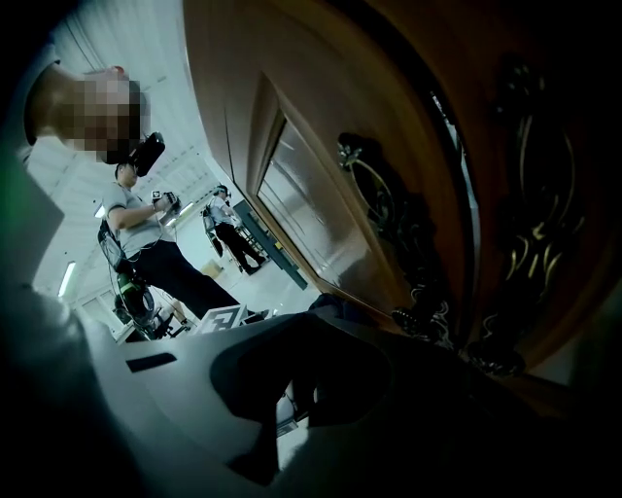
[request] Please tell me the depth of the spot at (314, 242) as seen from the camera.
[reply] 16.4 centimetres
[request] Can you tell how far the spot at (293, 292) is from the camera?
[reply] 112.4 centimetres
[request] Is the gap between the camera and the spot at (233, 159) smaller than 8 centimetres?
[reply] no
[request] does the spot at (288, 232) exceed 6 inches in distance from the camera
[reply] yes
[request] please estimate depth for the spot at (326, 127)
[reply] 4.5 centimetres
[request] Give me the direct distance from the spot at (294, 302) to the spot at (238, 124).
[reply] 105.6 centimetres
